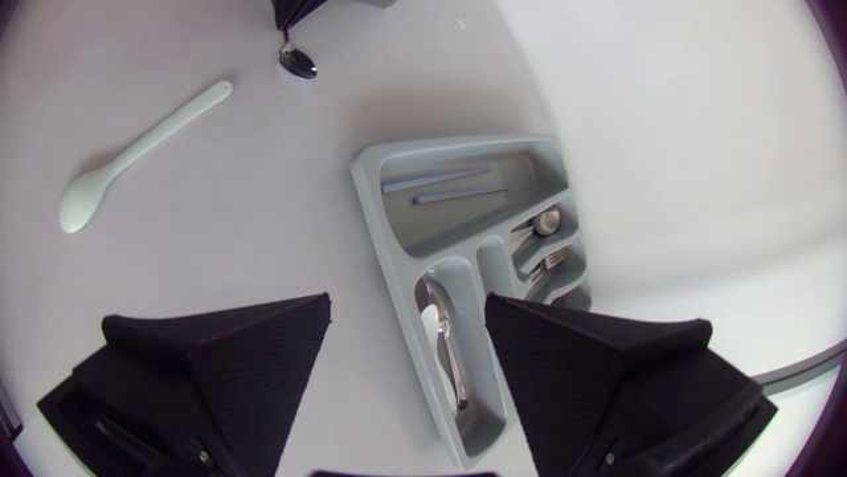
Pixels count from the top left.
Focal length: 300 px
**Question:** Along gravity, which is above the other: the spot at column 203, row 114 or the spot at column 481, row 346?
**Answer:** spot at column 481, row 346

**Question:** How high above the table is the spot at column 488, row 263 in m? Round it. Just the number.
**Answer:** 0.03

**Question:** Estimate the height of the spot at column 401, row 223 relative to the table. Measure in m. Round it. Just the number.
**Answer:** 0.00

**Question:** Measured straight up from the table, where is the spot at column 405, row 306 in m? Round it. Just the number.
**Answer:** 0.03

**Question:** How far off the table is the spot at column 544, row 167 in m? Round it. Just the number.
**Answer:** 0.03

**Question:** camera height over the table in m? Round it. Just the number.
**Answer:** 0.18

